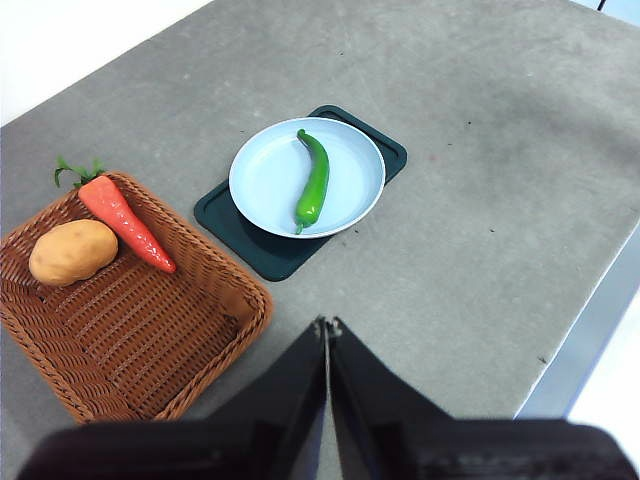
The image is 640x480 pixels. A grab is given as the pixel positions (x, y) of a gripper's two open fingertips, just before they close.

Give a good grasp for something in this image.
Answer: [[300, 181], [338, 178]]

